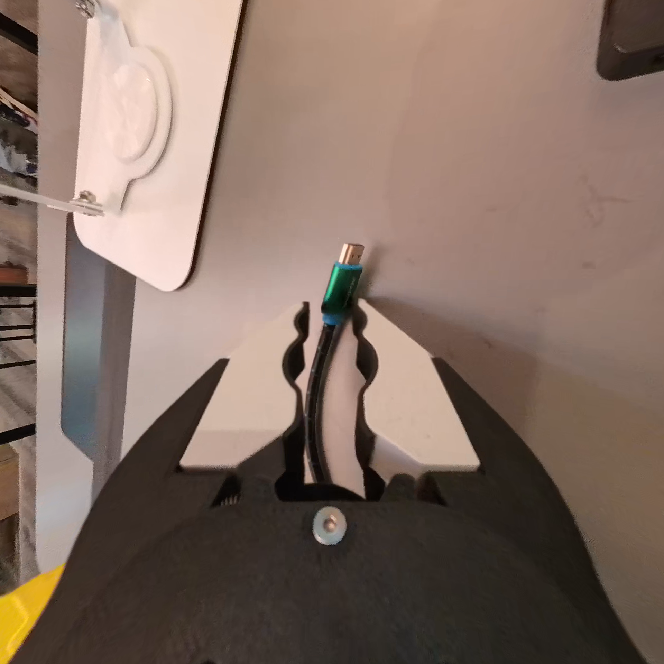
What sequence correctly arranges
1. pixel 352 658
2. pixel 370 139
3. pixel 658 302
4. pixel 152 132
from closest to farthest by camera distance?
pixel 352 658, pixel 658 302, pixel 370 139, pixel 152 132

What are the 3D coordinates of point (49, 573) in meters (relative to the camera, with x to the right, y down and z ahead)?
(-0.191, 0.164, 0.189)

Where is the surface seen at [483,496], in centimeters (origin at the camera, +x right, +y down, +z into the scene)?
(3.1, 3.4, 5.7)

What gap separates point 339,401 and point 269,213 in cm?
12.3

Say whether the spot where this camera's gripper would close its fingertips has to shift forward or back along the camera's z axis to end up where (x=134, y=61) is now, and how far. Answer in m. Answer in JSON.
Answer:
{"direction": "forward", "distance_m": 0.046}

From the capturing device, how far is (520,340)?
0.403 ft

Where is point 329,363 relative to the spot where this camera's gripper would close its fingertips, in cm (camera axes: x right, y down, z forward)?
(-0.2, 3.4, 1.5)

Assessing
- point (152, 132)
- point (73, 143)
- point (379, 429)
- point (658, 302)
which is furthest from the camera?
point (73, 143)

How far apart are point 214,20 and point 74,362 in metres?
0.332

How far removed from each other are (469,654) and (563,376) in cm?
11.6

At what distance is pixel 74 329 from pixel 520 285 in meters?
0.394

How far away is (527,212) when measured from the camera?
11.7 centimetres

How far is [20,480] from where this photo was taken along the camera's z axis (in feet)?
7.476

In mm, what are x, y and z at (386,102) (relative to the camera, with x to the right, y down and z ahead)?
(27, -113, 137)

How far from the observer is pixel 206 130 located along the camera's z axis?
182 mm

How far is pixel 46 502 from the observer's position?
0.377 meters

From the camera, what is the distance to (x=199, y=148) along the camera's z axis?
0.610 ft

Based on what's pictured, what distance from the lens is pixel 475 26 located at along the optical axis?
0.386 ft

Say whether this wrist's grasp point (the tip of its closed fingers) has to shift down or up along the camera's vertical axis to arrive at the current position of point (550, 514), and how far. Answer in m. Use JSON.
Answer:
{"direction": "down", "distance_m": 0.051}

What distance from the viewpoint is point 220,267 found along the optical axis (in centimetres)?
19.6

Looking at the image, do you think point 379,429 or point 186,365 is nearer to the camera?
point 379,429

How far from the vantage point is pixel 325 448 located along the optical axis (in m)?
0.173

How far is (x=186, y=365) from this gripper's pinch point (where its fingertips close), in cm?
14.2

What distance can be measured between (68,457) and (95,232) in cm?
27.3

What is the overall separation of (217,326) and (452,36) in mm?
202

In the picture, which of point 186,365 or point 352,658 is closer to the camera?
point 352,658

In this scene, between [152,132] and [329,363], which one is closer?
[329,363]
